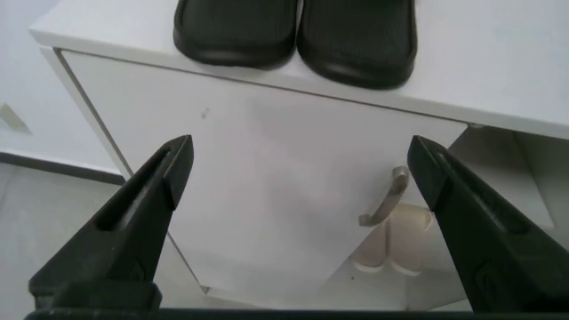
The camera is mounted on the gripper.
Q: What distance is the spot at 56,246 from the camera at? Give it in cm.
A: It's roughly 77.5 centimeters from the lens.
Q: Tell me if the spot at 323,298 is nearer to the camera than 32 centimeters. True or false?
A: False
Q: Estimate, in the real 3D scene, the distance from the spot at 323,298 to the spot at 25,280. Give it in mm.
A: It comes to 744 millimeters.
